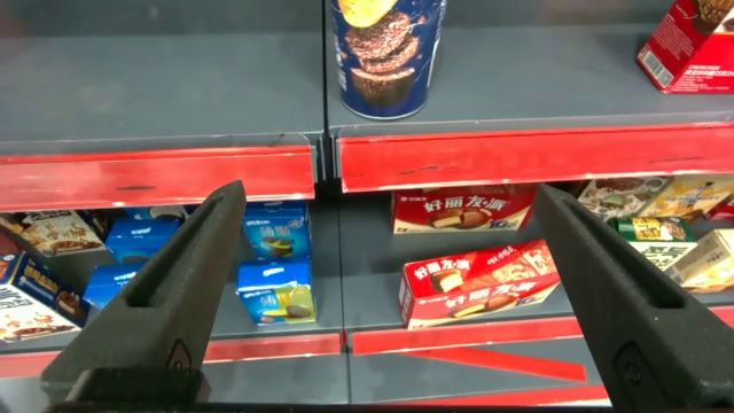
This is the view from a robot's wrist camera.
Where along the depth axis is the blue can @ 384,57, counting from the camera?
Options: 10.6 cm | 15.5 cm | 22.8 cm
22.8 cm

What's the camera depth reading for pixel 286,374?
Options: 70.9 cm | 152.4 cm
70.9 cm

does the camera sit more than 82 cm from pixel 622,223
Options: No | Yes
No

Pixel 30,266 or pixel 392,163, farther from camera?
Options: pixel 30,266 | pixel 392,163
pixel 30,266

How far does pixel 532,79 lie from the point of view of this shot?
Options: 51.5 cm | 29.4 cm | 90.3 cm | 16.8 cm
29.4 cm

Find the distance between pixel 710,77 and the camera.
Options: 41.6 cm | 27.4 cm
27.4 cm

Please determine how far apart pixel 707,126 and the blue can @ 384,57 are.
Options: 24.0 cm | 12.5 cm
24.0 cm

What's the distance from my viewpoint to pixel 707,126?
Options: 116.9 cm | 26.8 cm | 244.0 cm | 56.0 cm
26.8 cm

